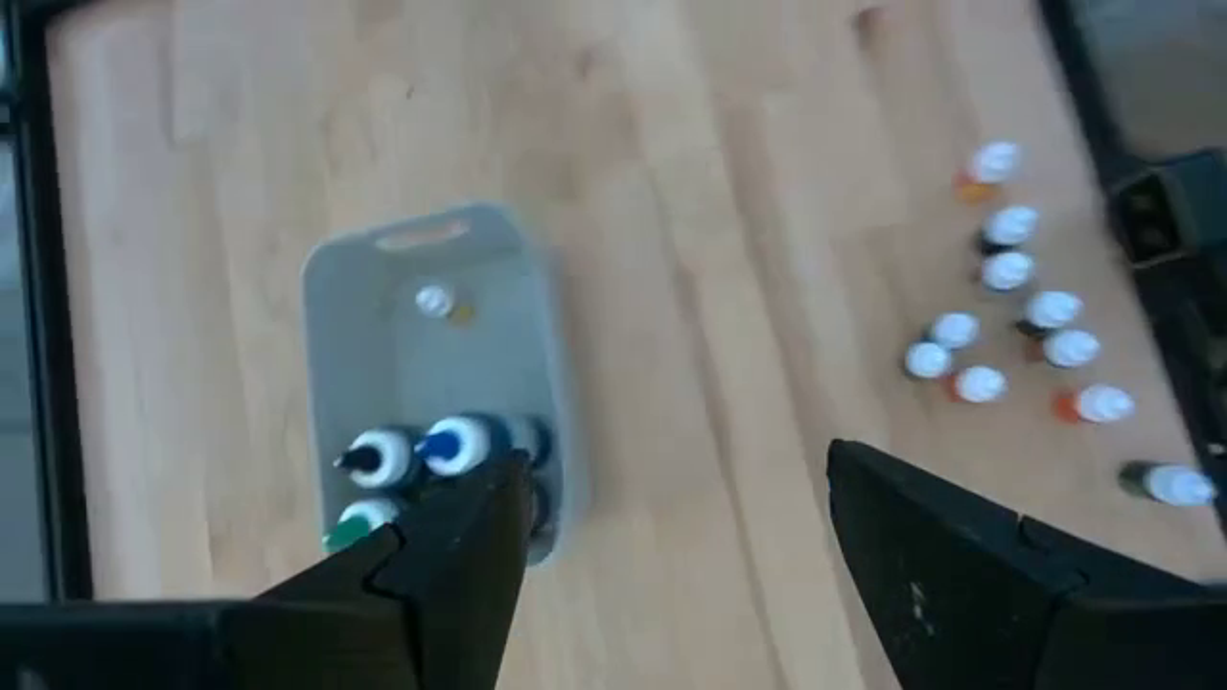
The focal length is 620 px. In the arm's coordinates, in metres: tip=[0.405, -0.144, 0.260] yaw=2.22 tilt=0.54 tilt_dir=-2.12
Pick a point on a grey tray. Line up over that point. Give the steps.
Grey tray: pixel (407, 367)
Going straight down, the gripper lands at: (732, 451)
Error right in the image ≈ -0.215 m
Error up in the image ≈ 0.055 m
Image right, in the arm's axes = (cos(yaw), sin(yaw)) = (cos(2.22), sin(2.22)) = (-0.605, 0.797)
Image up, in the arm's axes = (-sin(yaw), cos(yaw)) = (-0.797, -0.605)
Move = error right × image right + error up × image up = -0.215 × (-0.605, 0.797) + 0.055 × (-0.797, -0.605) = (0.086, -0.205) m
Target = tip + move = (0.405, -0.144) + (0.086, -0.205) = (0.491, -0.349) m
Length of the move = √(0.086² + (-0.205)²) = 0.222 m
Already lined up (within 0.02 m)? 0.222 ≥ 0.02, so no
